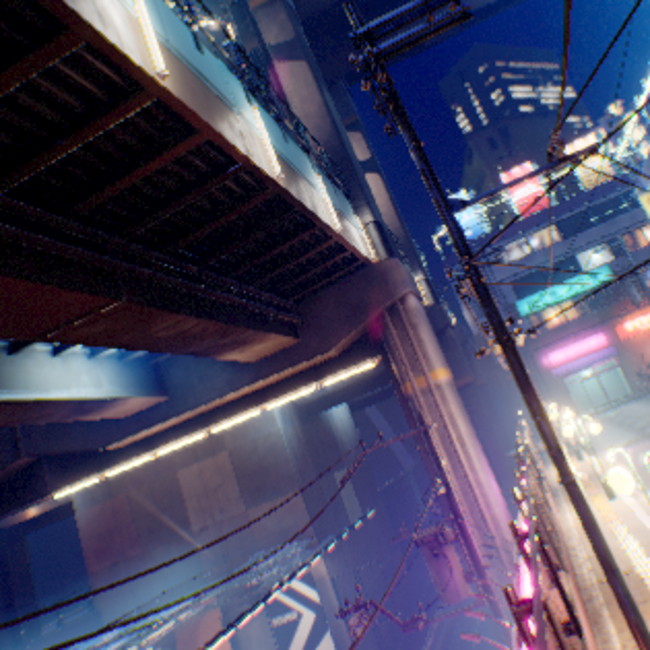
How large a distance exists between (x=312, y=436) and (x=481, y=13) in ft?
94.6

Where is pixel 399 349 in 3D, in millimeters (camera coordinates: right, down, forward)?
(2569, 704, 23181)

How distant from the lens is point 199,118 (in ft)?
34.4

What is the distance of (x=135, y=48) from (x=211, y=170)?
4246 millimetres

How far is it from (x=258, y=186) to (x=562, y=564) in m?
9.28

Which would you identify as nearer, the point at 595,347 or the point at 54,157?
the point at 54,157

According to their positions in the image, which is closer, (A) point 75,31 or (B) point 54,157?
(A) point 75,31

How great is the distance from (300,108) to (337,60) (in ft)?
44.9

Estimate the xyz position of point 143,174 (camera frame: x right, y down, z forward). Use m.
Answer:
(-3.21, -2.71, 11.44)

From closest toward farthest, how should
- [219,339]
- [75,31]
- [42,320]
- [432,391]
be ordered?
[75,31], [42,320], [219,339], [432,391]

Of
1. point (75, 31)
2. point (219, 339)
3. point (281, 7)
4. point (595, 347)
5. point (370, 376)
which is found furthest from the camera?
point (595, 347)

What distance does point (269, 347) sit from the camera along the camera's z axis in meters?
23.5

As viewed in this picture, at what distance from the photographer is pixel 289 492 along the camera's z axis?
112 feet

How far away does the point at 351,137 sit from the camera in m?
39.3

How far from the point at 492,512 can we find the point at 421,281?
17273mm

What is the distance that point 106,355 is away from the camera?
2219cm

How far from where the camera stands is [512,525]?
7628mm

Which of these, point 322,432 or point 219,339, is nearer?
point 219,339

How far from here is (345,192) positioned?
2446 cm

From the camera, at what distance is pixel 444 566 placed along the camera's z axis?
57.5 feet

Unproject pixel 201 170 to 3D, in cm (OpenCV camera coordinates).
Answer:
(-249, -316, 1297)

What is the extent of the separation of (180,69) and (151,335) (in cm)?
766

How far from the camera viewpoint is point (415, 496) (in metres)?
69.7
